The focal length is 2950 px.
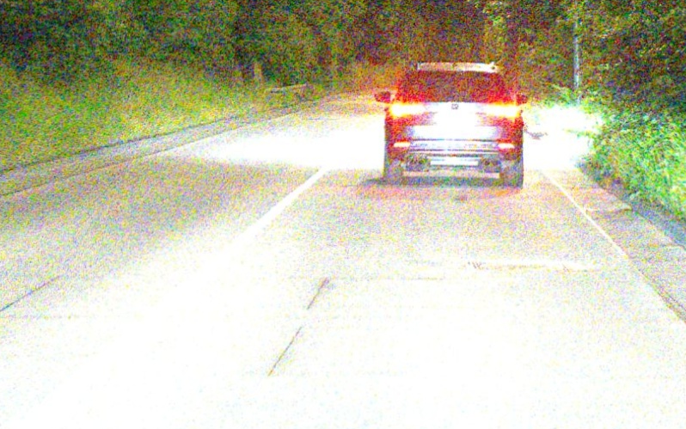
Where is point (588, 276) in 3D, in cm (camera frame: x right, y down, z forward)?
(181, 46, 2166)

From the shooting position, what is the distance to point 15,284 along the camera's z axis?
20666mm

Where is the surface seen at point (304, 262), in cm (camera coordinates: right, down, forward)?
(-29, 37, 2280)

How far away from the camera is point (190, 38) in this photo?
76.9 m

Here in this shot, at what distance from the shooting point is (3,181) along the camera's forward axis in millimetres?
35269

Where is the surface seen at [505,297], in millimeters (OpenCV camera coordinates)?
(1073, 545, 19429)

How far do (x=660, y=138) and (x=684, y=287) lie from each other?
1223cm

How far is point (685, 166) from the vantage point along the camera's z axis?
2871 centimetres

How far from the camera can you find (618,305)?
19.0 metres

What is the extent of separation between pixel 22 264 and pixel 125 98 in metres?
30.4

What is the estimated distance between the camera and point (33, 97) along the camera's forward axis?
4220 cm

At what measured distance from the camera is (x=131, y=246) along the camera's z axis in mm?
24699

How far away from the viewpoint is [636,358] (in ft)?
51.3

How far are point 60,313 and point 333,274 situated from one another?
3551 millimetres

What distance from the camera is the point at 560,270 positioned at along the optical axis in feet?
72.4

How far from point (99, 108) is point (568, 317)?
102 feet
